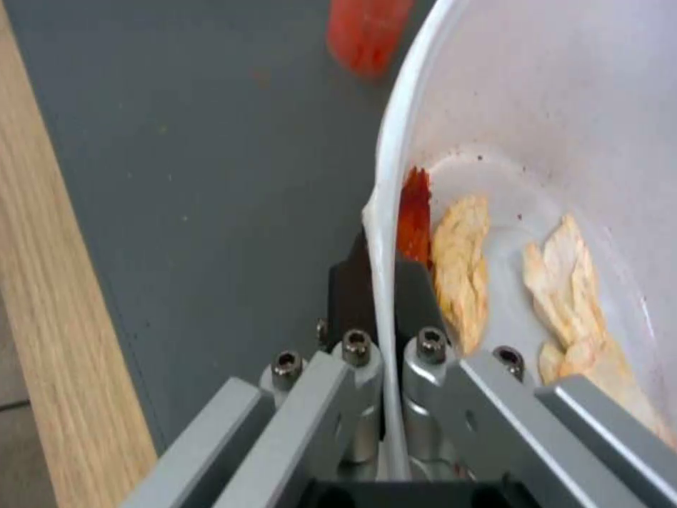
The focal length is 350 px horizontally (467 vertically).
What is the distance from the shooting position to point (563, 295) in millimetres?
188

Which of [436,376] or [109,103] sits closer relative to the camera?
[436,376]

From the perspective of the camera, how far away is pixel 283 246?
22.5cm

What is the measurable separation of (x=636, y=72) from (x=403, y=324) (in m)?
0.171

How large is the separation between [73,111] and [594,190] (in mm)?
322

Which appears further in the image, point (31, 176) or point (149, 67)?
point (149, 67)

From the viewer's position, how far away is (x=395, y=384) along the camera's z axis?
99 millimetres

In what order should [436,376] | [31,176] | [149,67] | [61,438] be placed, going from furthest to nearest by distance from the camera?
1. [149,67]
2. [31,176]
3. [61,438]
4. [436,376]

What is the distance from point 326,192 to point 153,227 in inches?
4.43

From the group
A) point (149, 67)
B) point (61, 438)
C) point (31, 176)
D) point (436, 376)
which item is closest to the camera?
point (436, 376)

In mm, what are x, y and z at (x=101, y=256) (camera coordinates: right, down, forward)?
(-133, 1, 193)

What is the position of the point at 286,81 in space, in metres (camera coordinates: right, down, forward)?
(-0.043, -0.106, 0.284)

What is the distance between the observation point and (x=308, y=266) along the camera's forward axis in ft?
0.735

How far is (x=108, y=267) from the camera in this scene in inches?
7.54

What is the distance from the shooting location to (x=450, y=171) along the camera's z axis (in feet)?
0.633

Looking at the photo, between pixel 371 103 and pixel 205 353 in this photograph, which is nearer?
pixel 205 353

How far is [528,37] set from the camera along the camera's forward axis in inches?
6.75

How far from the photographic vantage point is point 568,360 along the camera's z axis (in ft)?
0.585

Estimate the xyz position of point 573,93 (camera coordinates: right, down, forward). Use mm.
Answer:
(126, -64, 184)

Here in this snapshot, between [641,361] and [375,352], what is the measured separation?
184mm

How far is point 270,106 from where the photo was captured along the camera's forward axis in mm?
268

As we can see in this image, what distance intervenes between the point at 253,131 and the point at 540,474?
0.238 m

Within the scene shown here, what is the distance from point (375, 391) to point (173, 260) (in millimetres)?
155
